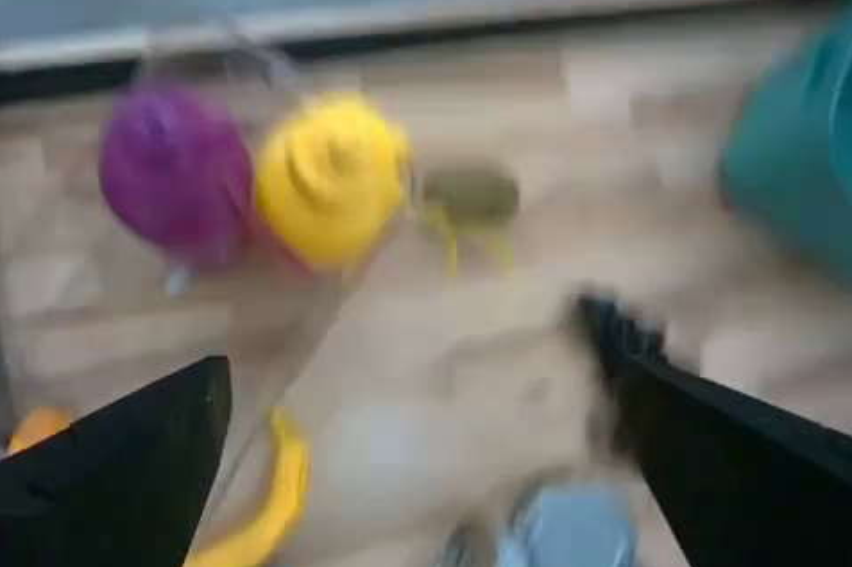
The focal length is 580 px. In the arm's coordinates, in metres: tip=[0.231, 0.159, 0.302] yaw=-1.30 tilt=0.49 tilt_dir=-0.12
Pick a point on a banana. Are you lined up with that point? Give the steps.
Banana: pixel (233, 558)
Going straight down, the gripper lands at: (303, 344)
Offset right in the image ≈ -0.045 m
Offset up in the image ≈ -0.136 m
Image right, in the arm's axes = (cos(yaw), sin(yaw)) = (cos(-1.30), sin(-1.30)) = (0.267, -0.964)
Image up, in the arm's axes = (-sin(yaw), cos(yaw)) = (0.964, 0.267)
Move = offset right × image right + offset up × image up = -0.045 × (0.267, -0.964) + (-0.136) × (0.964, 0.267) = (-0.143, 0.007) m
Goal = tip + move = (0.231, 0.159) + (-0.143, 0.007) = (0.088, 0.166) m
Distance to move = √((-0.143)² + 0.007²) = 0.143 m
Lined up (within 0.02 m)? 0.143 ≥ 0.02, so no
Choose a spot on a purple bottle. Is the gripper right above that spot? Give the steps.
Purple bottle: pixel (174, 151)
Going straight down, the gripper lands at: (303, 344)
Offset right in the image ≈ -0.067 m
Offset up in the image ≈ 0.081 m
Image right, in the arm's axes = (cos(yaw), sin(yaw)) = (cos(-1.30), sin(-1.30)) = (0.267, -0.964)
Image up, in the arm's axes = (-sin(yaw), cos(yaw)) = (0.964, 0.267)
Move = offset right × image right + offset up × image up = -0.067 × (0.267, -0.964) + 0.081 × (0.964, 0.267) = (0.060, 0.086) m
Goal = tip + move = (0.231, 0.159) + (0.060, 0.086) = (0.291, 0.245) m
Distance to move = √(0.060² + 0.086²) = 0.105 m
Lined up (within 0.02 m)? 0.105 ≥ 0.02, so no
